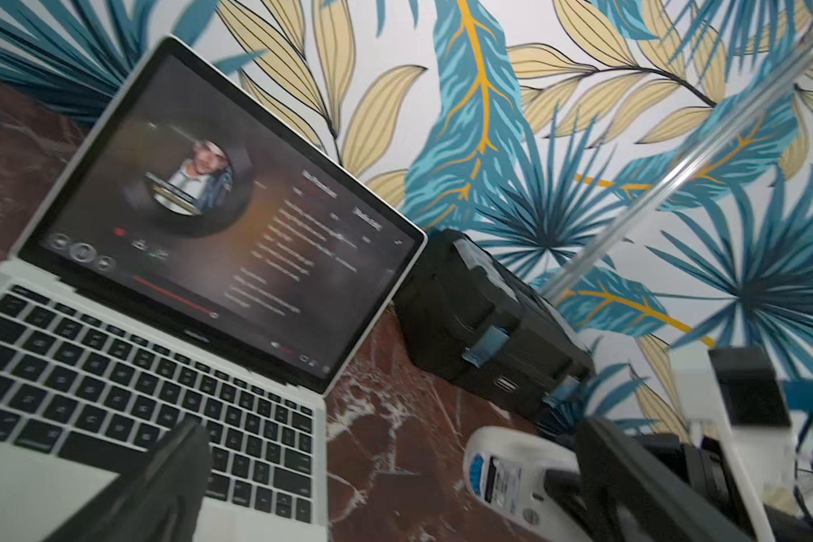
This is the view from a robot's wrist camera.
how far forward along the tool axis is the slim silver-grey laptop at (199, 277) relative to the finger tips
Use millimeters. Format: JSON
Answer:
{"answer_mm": 229}
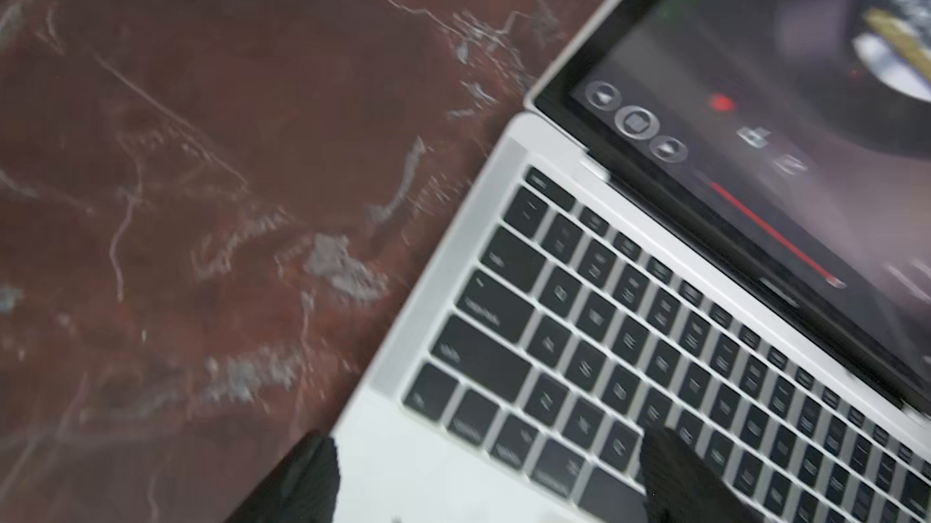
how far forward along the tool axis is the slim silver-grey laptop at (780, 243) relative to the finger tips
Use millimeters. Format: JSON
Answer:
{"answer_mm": 97}
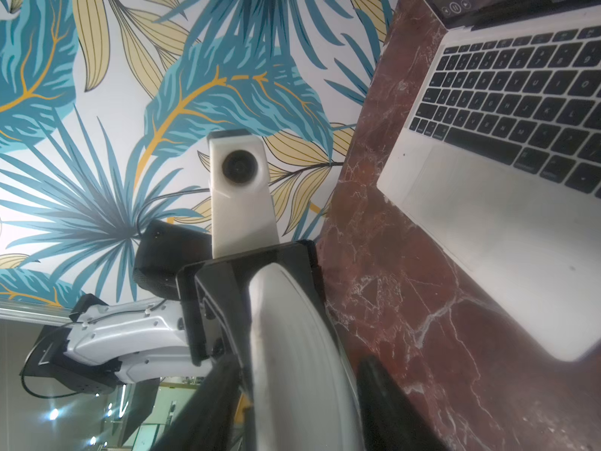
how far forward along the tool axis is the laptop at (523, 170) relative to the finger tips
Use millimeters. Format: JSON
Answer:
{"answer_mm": 147}
